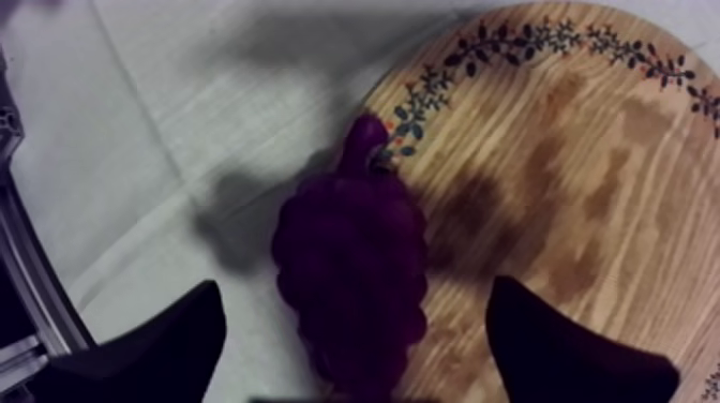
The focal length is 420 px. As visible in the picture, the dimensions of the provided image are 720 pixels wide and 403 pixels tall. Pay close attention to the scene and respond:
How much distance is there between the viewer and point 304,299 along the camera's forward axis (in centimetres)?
15.0

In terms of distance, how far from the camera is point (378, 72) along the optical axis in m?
0.199

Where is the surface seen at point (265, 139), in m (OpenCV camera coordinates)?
(-0.054, -0.032, 0.204)

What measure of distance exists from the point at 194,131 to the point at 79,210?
3.85 inches

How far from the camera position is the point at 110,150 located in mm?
209

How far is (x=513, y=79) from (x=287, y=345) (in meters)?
0.180

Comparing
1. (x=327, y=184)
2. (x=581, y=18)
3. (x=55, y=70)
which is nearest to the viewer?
(x=327, y=184)

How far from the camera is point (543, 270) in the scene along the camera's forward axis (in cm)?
20.1

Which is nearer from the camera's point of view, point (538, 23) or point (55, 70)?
point (538, 23)

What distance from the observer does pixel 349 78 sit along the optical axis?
200 mm

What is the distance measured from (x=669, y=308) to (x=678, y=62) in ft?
0.474

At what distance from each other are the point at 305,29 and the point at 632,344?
0.834 ft

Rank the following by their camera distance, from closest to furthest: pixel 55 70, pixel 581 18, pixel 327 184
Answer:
pixel 327 184, pixel 581 18, pixel 55 70

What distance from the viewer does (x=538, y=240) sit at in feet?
0.657

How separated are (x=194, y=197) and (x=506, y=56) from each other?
176mm

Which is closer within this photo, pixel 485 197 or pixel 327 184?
pixel 327 184

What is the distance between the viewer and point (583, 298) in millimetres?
201

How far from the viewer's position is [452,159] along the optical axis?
197 millimetres

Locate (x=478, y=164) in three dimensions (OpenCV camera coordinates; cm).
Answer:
(5.2, -1.9, 19.8)

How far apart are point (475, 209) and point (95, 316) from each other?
0.239 metres

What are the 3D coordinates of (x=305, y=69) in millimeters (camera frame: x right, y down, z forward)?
(-33, -67, 200)

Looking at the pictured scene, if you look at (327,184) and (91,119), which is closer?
(327,184)

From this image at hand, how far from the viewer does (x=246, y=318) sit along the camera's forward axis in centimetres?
21.2
